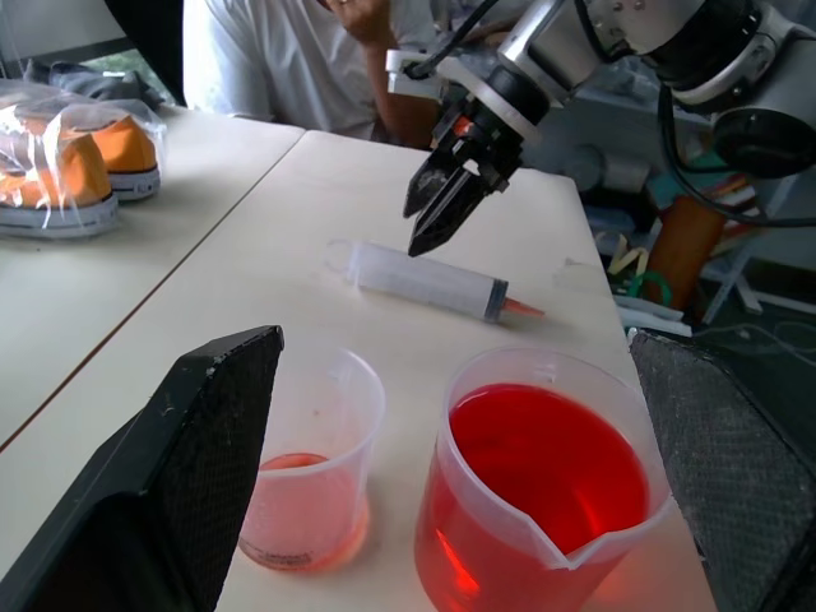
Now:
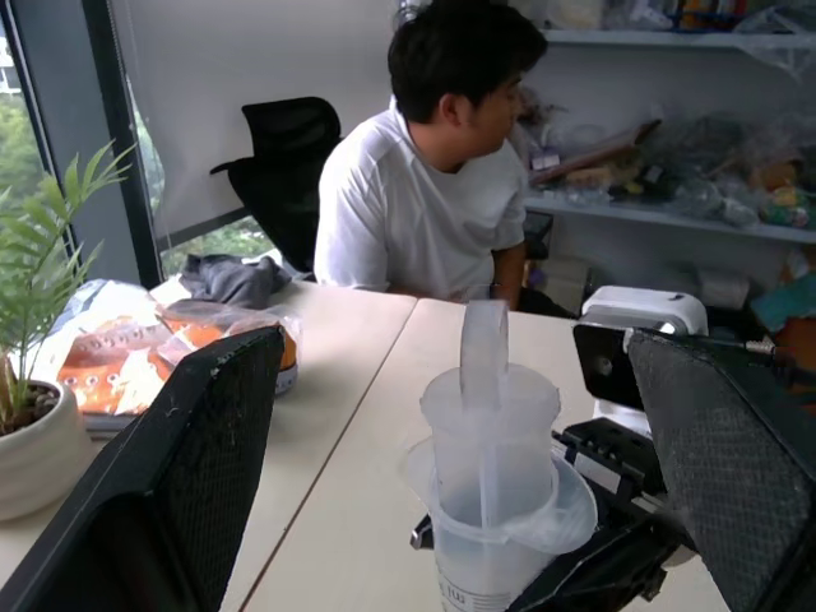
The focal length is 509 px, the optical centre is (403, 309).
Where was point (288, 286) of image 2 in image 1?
[161, 107]
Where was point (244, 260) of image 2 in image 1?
[105, 73]
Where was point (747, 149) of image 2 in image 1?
hidden
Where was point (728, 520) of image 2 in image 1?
on the gripper
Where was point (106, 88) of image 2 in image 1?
out of view
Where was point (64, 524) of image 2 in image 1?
on the gripper
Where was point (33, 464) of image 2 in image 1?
out of view
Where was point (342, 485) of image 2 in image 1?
[199, 278]
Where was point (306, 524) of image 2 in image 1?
[155, 309]
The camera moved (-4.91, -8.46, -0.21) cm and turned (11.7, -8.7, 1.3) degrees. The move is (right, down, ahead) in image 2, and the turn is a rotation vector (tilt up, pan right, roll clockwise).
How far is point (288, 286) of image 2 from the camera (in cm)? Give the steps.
Match in image 1: (161, 107)
Lens distortion: small
With the camera's turn undone = (161, 107) rotated by (-11.7, 8.7, -1.3) degrees = (257, 232)
Parallax in y = 232 - 286 = -54 px
Pixels from centre = 232 - 309 = -77 px
Depth = (focal length × move down - pixels from centre × move ahead) / parallax = (509 × (-8.46) - (-77) × (-0.21)) / (-54) = (-4306.14 - 16.17) / (-54) = -4322.31 / (-54) = 80.0 cm
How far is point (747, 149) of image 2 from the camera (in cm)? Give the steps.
Match in image 1: hidden, so can't triangulate
Estimated depth ≈ 144.6 cm
